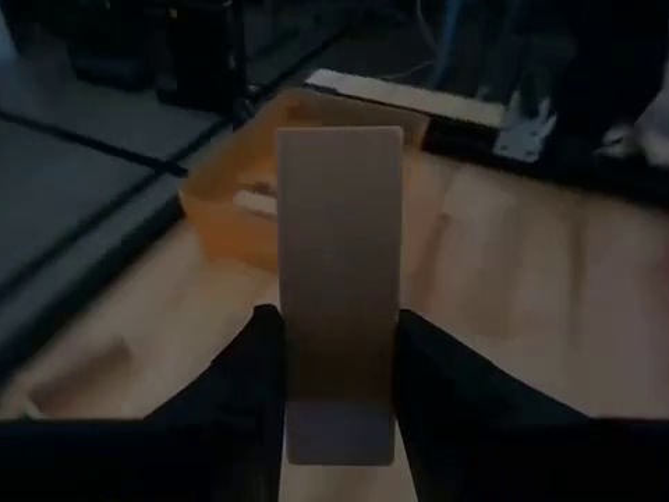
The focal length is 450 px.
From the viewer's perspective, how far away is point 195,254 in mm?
440

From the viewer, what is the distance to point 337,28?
336.9 cm

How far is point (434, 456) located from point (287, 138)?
65 mm

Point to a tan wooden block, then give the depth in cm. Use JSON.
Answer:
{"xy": [337, 239], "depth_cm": 9.2}

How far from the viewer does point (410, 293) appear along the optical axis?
42.1cm

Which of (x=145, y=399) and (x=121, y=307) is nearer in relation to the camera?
(x=145, y=399)

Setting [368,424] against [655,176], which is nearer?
[368,424]

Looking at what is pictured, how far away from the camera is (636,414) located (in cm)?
34.6

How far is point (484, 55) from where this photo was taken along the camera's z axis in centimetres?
305.0

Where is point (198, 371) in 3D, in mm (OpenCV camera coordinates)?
(-107, 95, 347)

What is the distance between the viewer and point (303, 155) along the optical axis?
0.091 metres

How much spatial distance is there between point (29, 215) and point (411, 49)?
2.572 metres

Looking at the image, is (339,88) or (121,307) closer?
(121,307)

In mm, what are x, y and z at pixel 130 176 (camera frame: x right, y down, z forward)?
(-893, -326, 1910)

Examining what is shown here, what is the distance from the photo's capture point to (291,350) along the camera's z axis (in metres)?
0.095

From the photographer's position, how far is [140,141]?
2.121m

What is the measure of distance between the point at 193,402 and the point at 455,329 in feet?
1.169

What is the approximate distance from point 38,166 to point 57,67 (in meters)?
1.129
